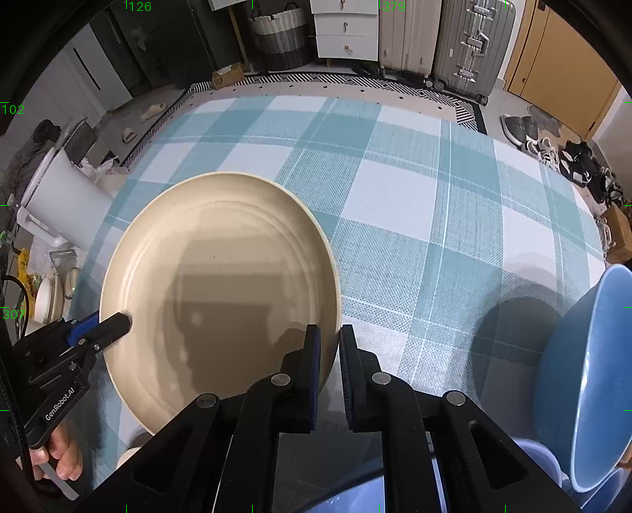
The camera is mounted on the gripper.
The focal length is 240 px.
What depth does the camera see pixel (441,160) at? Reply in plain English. I'd estimate 22.6 cm.
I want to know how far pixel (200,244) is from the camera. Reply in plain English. 17.4 cm from the camera.
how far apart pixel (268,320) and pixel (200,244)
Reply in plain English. I get 8.4 cm.
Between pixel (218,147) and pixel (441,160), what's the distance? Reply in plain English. About 27.5 cm apart.
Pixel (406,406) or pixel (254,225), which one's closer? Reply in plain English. pixel (406,406)
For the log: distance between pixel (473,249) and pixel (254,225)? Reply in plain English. Around 18.7 cm, point to point.
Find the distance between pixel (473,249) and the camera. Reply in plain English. Around 18.8 cm.
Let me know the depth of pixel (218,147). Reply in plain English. Its depth is about 26.4 cm.
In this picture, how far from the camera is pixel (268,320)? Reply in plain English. Close to 15.7 cm.
